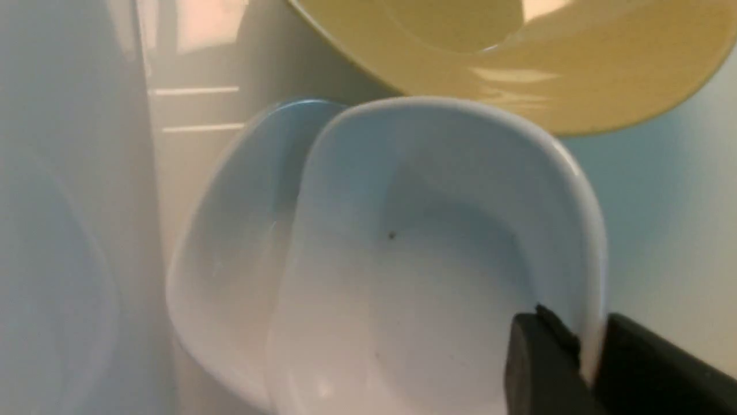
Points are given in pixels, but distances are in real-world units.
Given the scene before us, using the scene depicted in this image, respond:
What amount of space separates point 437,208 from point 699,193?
234mm

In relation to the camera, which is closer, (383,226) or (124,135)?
(383,226)

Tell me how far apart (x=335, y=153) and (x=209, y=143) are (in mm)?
117

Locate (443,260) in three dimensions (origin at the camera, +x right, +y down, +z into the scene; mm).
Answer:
(19, 13, 158)

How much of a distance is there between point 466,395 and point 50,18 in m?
0.252

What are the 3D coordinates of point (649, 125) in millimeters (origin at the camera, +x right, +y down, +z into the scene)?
(164, -55, 319)

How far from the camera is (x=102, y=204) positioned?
23.5cm

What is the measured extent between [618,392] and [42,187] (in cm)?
23.9

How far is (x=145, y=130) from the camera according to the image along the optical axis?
24.8 cm

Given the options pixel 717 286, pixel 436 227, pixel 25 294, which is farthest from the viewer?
pixel 717 286

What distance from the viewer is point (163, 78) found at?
0.255 meters

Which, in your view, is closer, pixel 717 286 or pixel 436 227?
pixel 436 227

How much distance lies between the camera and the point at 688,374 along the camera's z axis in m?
0.086

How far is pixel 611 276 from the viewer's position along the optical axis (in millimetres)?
286

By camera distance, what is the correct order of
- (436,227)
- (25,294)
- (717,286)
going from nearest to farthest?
1. (436,227)
2. (25,294)
3. (717,286)

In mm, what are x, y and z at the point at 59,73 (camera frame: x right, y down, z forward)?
(-149, -67, 244)

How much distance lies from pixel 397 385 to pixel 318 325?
31 millimetres

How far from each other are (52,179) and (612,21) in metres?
0.264

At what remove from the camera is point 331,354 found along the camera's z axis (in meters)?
0.164

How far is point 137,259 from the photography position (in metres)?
0.233

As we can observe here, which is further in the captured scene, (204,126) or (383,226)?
(204,126)

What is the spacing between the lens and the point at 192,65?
260 millimetres

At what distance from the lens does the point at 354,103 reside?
275 mm
